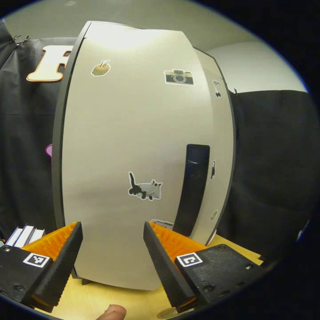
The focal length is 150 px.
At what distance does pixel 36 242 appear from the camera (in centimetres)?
6.0

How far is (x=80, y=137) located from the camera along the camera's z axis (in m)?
0.215

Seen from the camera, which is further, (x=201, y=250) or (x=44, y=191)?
(x=44, y=191)

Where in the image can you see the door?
[131,155]

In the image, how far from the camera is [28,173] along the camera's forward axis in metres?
0.394

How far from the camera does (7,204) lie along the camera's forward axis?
316 millimetres

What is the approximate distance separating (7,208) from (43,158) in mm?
340

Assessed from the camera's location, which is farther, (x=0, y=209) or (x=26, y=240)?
(x=0, y=209)

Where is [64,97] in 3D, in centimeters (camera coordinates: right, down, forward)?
(-16.6, -13.9, 19.6)

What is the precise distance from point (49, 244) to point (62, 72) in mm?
723

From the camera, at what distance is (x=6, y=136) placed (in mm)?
314

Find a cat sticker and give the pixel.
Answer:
[145, 189]

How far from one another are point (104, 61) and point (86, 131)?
0.186 m

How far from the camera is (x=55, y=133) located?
0.199 meters

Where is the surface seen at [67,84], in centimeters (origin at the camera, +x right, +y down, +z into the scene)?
(-16.3, -17.3, 19.5)

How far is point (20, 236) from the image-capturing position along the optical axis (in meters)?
0.222

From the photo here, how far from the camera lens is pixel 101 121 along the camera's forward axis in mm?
224

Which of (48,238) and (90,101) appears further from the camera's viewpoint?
(90,101)

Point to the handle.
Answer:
(193, 186)

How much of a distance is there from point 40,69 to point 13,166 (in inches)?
20.92
